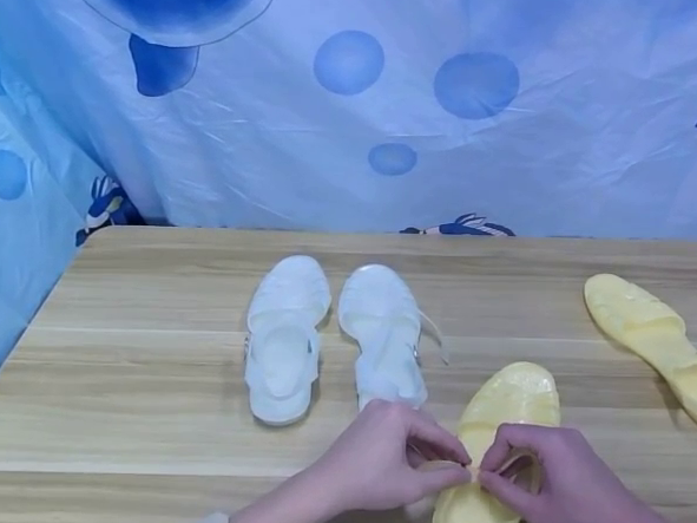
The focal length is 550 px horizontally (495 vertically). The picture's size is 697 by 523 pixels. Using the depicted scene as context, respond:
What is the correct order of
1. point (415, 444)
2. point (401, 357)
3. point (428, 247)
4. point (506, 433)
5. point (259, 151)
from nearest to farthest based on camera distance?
point (506, 433), point (415, 444), point (401, 357), point (259, 151), point (428, 247)

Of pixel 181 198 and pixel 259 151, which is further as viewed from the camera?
pixel 181 198

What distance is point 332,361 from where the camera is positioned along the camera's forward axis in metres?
0.63

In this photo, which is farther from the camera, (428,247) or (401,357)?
(428,247)

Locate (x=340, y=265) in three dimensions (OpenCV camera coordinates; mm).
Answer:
(-8, 6, 750)

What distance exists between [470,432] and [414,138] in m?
0.35

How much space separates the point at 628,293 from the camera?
2.087 ft

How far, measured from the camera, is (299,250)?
758mm

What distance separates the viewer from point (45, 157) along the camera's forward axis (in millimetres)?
691

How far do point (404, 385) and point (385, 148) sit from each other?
29.3 cm

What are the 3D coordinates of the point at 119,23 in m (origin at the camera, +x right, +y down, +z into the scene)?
(-0.228, -0.266, 0.566)

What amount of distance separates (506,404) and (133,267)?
49.3 cm

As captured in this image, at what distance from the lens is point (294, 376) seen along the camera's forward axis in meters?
0.56

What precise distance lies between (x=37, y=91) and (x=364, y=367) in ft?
1.75

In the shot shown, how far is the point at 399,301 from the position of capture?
25.25 inches

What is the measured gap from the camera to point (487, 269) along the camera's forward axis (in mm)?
697

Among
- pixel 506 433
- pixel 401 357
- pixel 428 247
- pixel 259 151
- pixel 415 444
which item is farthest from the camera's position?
pixel 428 247

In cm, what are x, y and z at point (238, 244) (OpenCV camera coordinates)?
(-14.5, -2.7, 76.5)

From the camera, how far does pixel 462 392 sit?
0.58 metres

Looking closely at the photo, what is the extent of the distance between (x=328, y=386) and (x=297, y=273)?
161 mm

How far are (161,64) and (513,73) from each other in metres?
0.37

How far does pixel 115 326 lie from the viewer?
681mm
